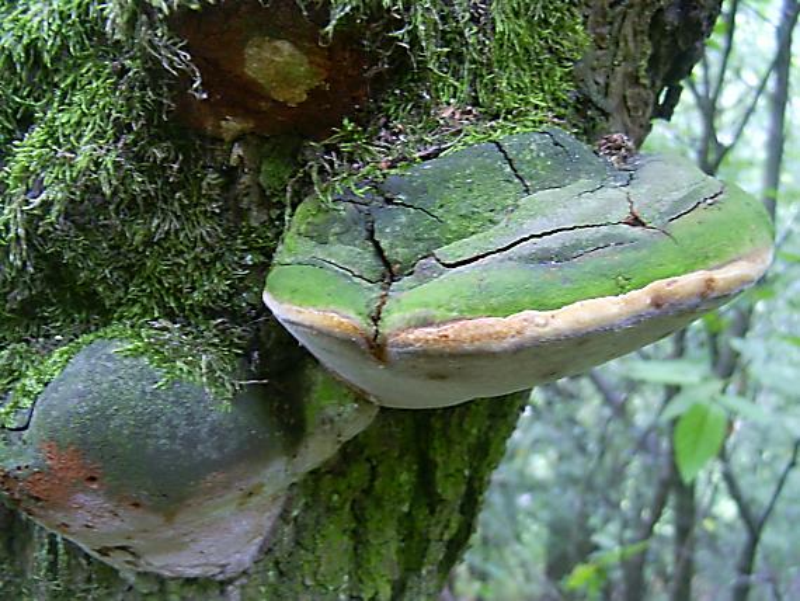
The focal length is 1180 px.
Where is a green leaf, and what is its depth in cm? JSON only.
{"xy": [668, 371], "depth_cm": 77.4}
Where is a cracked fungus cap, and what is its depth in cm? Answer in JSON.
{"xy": [508, 266], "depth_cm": 33.7}
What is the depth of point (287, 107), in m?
0.387
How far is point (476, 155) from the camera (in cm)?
37.8
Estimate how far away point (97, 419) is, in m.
0.374
